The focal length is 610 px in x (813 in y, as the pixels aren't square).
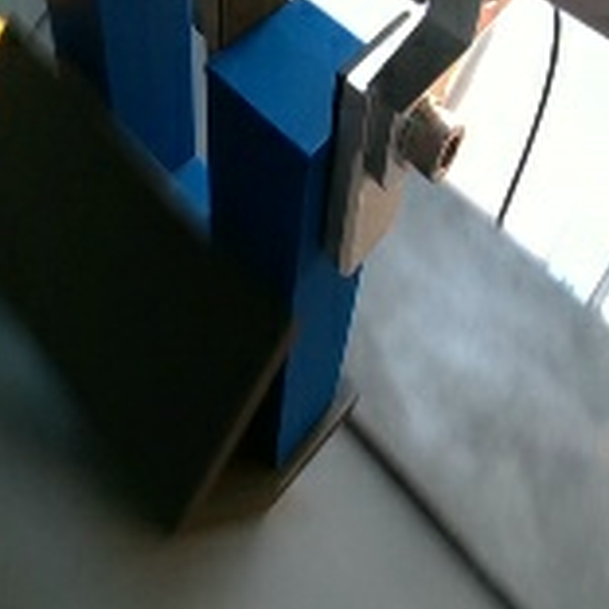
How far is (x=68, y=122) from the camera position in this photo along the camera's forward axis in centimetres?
16.5

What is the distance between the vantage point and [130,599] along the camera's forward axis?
0.12 meters

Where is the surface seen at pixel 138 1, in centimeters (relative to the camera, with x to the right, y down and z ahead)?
(-4.3, -5.9, 15.6)

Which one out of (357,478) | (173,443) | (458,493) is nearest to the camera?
(173,443)

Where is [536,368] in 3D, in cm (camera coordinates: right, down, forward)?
(15.2, 3.2, 41.3)

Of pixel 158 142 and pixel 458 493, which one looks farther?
pixel 458 493

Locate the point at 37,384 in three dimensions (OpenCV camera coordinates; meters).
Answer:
(-0.066, 0.015, 0.146)

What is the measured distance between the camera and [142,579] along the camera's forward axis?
4.82 inches

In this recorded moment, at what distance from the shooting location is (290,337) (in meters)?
0.14

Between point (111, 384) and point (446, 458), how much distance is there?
0.840 ft

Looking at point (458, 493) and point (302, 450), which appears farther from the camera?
point (458, 493)

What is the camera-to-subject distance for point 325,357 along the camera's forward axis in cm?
17.8

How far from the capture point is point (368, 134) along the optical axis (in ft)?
0.37

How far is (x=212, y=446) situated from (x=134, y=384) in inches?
0.97

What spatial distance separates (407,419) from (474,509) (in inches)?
2.08

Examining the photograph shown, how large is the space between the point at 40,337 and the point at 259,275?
0.06 meters

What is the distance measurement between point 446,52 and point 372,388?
11.12 inches

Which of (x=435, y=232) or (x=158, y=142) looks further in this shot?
(x=435, y=232)

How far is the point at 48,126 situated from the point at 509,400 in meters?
0.32

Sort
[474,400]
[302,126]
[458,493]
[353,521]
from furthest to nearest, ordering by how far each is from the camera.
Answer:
1. [474,400]
2. [458,493]
3. [353,521]
4. [302,126]

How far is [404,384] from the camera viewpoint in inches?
15.18

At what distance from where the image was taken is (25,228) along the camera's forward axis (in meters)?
0.17

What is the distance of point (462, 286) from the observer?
0.44 meters
